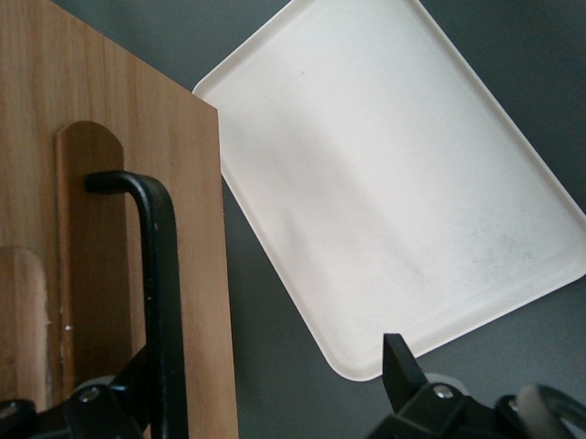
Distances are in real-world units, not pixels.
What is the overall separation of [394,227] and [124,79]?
0.27 meters

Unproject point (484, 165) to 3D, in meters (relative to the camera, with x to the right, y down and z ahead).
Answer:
(0.174, -0.051, 0.326)

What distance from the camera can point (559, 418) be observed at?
0.09 meters

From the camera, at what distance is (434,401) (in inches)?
3.59

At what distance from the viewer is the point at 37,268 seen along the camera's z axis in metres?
0.12

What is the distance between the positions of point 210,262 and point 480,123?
0.28m

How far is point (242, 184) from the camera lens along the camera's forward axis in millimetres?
408

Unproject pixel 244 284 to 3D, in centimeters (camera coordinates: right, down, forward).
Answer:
(-6.0, 7.5, 40.7)

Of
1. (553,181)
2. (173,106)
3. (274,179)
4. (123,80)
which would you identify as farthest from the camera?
(274,179)

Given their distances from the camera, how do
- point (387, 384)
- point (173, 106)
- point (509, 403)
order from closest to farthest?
point (509, 403) < point (387, 384) < point (173, 106)

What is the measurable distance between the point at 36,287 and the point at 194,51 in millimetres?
386

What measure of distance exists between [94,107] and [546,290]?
36.2 cm

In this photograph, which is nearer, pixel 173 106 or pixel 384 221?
pixel 173 106

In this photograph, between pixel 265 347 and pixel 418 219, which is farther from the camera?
pixel 265 347

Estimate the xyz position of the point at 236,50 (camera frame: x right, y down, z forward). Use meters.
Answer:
(-0.070, -0.195, 0.404)

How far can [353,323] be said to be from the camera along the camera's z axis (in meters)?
0.36

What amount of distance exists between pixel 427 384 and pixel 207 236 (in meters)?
0.16

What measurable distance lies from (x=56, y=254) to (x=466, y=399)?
0.14 m

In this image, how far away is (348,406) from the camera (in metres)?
0.37

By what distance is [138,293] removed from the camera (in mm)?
156

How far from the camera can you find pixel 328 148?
376 millimetres

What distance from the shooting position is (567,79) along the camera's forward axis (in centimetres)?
30.5
